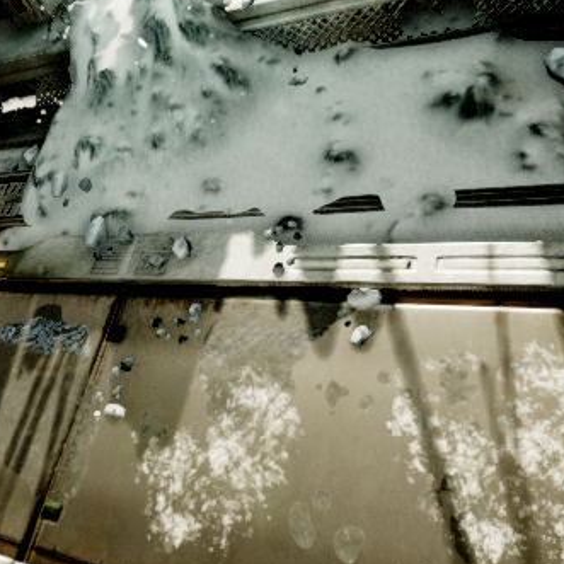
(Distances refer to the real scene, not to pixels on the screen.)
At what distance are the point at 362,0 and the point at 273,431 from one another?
2.60 m

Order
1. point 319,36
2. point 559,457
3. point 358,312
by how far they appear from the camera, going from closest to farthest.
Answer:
point 559,457 < point 358,312 < point 319,36

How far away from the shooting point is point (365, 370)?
258 centimetres

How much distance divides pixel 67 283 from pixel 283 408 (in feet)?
5.89

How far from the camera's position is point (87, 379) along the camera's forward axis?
3.13m

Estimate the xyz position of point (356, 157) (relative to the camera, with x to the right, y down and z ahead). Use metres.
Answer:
(0.42, -0.72, 3.06)

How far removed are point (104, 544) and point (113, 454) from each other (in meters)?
0.40

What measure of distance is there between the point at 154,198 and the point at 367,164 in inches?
56.5

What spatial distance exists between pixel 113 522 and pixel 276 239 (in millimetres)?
1620

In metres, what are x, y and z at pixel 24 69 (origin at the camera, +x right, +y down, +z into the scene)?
(-2.25, -1.87, 4.46)

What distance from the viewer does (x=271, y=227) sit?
3045 millimetres

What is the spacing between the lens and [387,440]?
7.90ft

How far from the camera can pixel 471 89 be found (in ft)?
9.36

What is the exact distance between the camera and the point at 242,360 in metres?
2.83

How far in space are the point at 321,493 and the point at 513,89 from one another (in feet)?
7.30

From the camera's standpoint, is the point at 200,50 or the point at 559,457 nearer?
the point at 559,457

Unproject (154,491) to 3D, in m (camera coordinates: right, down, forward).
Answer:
(-0.61, 0.97, 2.68)

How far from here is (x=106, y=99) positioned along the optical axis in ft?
12.6

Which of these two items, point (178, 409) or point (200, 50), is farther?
point (200, 50)

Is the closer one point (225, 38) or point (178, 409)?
point (178, 409)

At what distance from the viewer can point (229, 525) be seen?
249cm

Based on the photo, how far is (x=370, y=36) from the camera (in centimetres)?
337

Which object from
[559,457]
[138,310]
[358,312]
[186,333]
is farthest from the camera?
[138,310]
